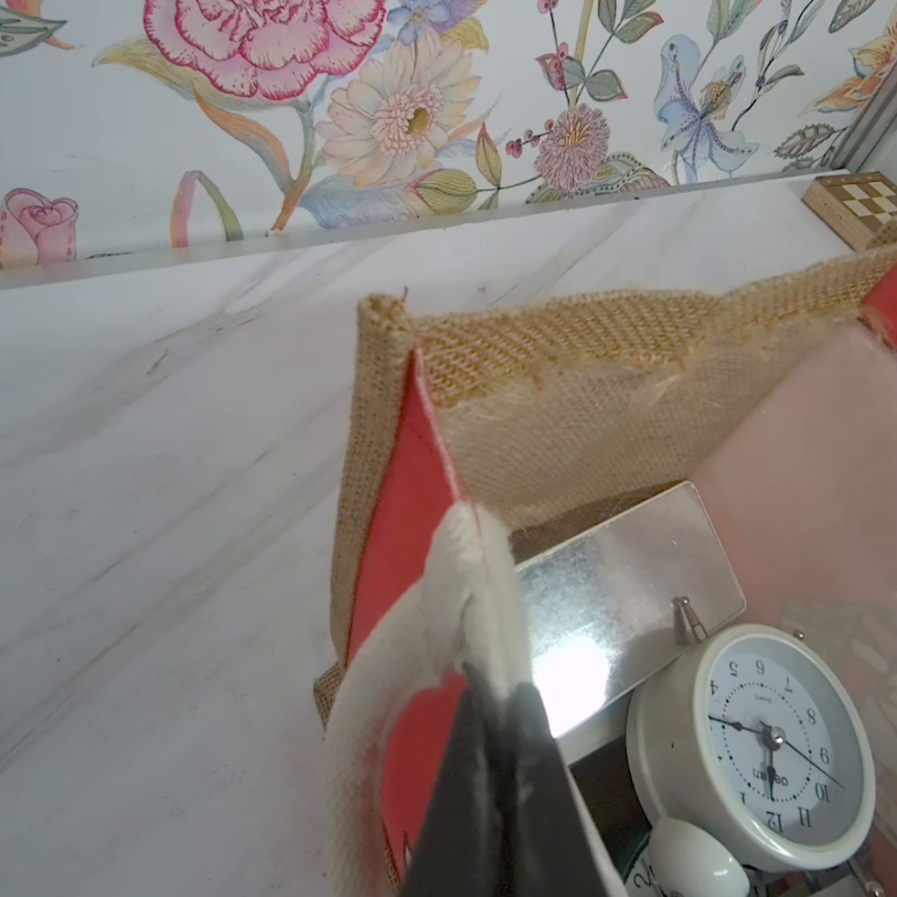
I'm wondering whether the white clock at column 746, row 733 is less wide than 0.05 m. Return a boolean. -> False
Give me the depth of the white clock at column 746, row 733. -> About 8.7 in.
